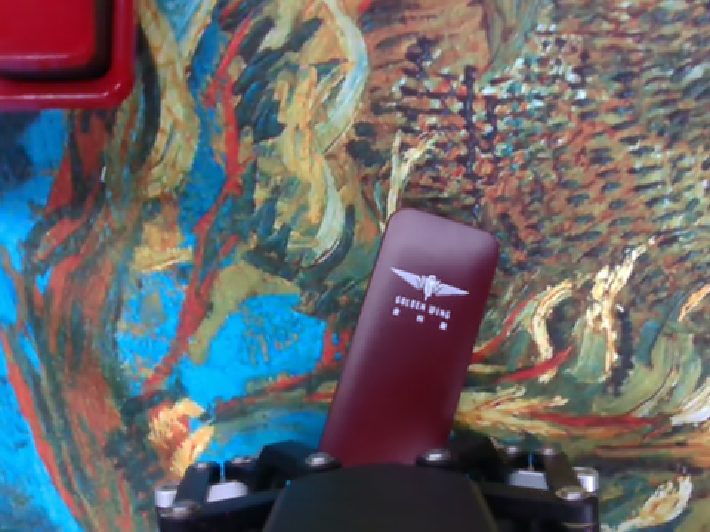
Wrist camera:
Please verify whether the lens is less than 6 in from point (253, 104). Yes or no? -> no
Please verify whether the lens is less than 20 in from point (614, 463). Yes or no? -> yes
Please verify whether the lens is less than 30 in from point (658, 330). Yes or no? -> yes
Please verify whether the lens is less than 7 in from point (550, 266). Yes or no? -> no
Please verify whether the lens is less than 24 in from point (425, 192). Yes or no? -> yes
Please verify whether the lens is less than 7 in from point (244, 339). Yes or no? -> no
